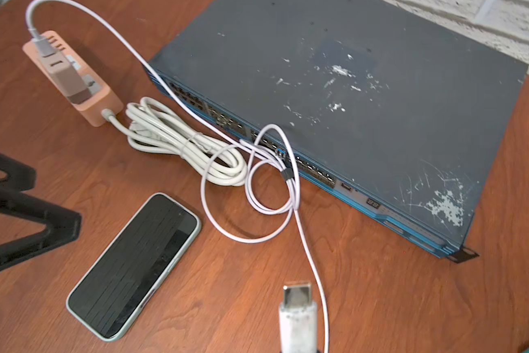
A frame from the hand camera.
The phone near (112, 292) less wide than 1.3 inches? No.
